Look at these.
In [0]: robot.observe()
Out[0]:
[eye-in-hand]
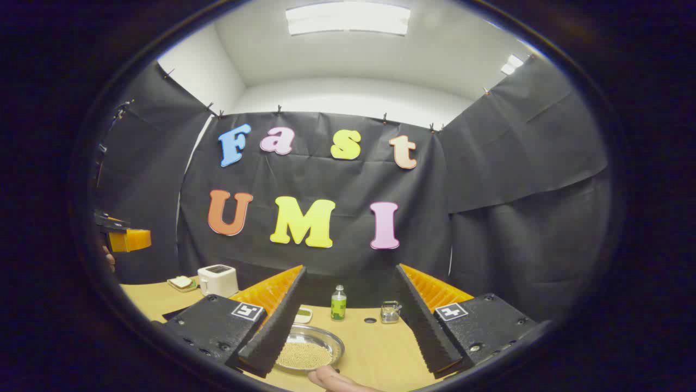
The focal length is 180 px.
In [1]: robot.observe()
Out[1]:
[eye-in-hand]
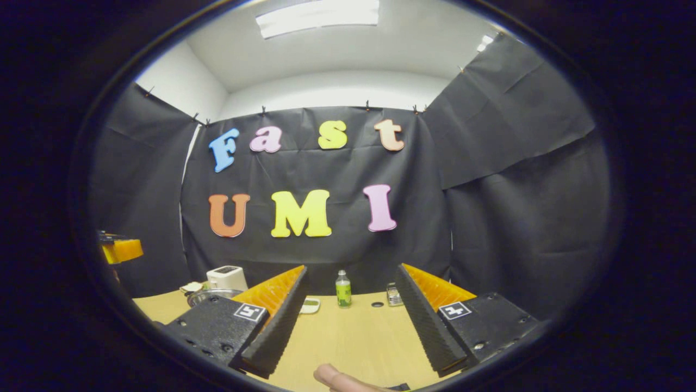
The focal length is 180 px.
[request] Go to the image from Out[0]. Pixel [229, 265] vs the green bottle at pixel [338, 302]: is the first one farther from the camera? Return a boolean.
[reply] True
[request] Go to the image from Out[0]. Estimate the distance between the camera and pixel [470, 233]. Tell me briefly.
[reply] Along the camera's viewing axis, pixel [470, 233] is 0.772m out.
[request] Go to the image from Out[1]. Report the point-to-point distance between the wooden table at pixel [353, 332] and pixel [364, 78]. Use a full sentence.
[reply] The direct distance between the wooden table at pixel [353, 332] and pixel [364, 78] works out to 2.610m.
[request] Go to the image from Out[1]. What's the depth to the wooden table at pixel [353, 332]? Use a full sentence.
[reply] The wooden table at pixel [353, 332] is at a depth of 0.427m.
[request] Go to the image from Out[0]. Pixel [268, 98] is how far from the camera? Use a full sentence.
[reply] From where the picture was taken, pixel [268, 98] is about 1.637m away.
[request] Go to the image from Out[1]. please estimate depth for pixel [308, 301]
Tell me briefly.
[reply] Pixel [308, 301] sits 0.671m from the camera.
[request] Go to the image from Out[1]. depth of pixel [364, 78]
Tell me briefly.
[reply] Pixel [364, 78] appears at a camera distance of 1.716m.
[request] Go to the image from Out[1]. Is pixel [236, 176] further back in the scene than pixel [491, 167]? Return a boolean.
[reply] True
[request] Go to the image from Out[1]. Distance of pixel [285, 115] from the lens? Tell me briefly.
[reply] In camera coordinates, pixel [285, 115] has a depth of 1.085m.
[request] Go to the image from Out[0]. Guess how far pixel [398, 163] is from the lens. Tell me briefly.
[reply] In camera coordinates, pixel [398, 163] has a depth of 1.099m.
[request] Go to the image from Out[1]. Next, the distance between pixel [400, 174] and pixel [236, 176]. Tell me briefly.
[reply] As the crow flies, pixel [400, 174] to pixel [236, 176] is 1.046m.
